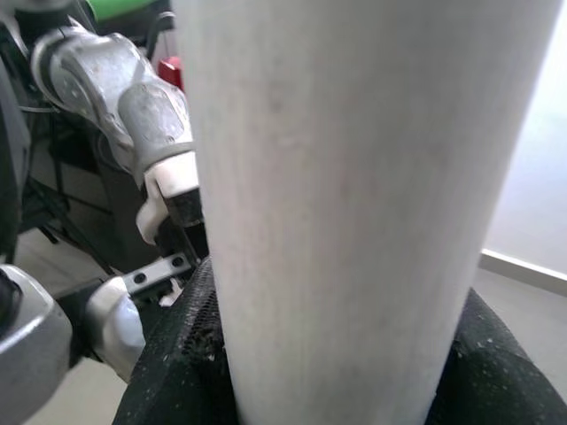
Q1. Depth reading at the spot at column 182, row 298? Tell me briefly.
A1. Roughly 7.2 cm from the viewpoint.

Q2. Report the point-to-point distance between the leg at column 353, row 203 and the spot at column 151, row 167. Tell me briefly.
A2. Close to 20.7 cm.

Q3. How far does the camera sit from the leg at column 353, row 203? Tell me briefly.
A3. Maybe 5.1 cm.

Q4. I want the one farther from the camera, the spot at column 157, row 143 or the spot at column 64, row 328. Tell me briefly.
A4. I think the spot at column 64, row 328.

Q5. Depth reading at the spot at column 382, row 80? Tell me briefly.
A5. It's roughly 4.4 cm from the lens.

